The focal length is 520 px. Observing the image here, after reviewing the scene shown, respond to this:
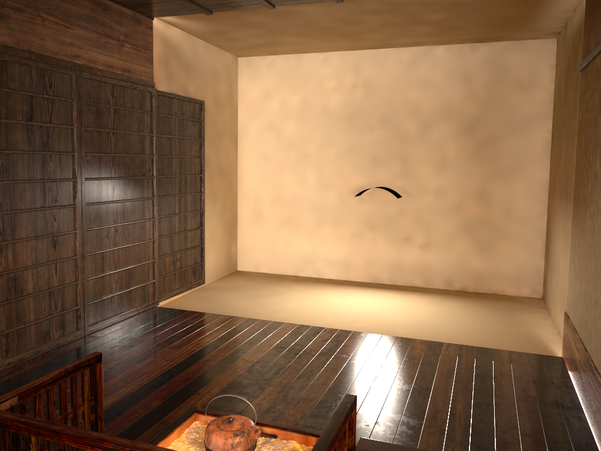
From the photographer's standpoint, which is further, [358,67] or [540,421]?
[358,67]

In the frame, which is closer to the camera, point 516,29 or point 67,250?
point 67,250

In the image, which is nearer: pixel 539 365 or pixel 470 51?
pixel 539 365

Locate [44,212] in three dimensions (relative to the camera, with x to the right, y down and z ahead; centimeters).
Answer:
(-177, 2, 360)

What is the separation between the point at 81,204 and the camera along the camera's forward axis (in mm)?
3891

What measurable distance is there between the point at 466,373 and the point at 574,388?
24.7 inches

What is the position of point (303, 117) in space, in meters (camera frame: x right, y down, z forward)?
(0.03, -1.09, 6.14)

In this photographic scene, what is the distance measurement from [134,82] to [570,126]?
3639 mm

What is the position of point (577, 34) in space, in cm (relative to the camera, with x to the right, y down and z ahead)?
(220, -139, 412)

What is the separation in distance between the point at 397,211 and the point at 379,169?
0.51 metres

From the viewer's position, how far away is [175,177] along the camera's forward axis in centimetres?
516

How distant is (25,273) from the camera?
3470 millimetres

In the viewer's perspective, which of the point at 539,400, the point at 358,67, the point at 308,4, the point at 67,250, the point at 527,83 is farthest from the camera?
the point at 358,67

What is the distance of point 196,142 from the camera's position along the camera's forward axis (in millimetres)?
5518

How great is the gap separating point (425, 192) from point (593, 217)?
110 inches

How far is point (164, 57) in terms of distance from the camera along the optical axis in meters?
4.93

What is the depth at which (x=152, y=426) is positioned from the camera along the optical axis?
2655 millimetres

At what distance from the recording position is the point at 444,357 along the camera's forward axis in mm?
3670

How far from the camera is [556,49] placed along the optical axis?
5189mm

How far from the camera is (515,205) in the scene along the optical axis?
543 centimetres

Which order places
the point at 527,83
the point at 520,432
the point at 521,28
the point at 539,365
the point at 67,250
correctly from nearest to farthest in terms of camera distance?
the point at 520,432, the point at 539,365, the point at 67,250, the point at 521,28, the point at 527,83

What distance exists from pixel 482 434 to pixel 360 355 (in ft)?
3.84

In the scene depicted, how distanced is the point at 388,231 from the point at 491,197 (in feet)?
3.79
